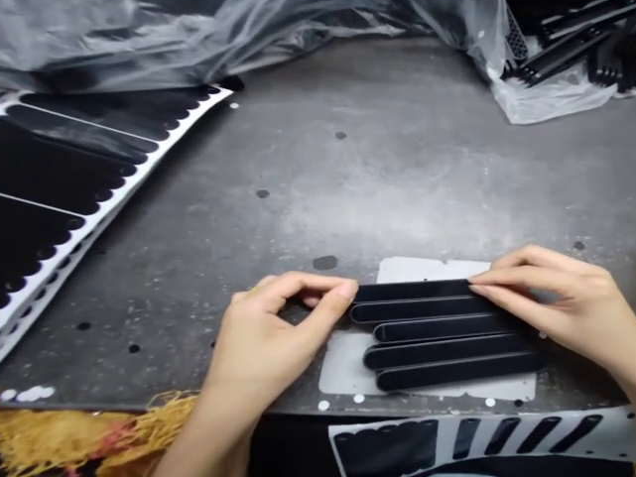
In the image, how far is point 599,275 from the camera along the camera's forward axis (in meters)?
0.158

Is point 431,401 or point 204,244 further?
point 204,244

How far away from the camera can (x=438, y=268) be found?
0.278 meters

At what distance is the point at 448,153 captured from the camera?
1.047 feet

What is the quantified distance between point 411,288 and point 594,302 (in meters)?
0.151

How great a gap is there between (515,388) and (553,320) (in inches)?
4.39

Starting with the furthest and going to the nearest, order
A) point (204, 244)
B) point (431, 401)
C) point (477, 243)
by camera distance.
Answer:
point (204, 244), point (477, 243), point (431, 401)

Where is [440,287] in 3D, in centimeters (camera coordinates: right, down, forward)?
(11.2, 6.0, 27.3)

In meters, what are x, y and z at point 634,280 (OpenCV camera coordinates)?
(0.311, 0.056, 0.234)

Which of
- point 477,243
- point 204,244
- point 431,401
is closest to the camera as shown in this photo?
point 431,401

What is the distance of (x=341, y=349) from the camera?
271mm

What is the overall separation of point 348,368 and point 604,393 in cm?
22.9

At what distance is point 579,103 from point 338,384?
47.7 centimetres

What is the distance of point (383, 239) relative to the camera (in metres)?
0.301

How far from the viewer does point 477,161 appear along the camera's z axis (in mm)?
311

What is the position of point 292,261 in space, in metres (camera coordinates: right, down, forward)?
(-0.018, 0.027, 0.310)

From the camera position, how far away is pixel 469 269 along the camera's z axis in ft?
0.892

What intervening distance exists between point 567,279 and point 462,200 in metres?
0.161

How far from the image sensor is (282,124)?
0.360 metres

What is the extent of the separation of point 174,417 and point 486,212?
12.72 inches

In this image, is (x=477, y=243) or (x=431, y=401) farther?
(x=477, y=243)

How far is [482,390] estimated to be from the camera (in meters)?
0.234
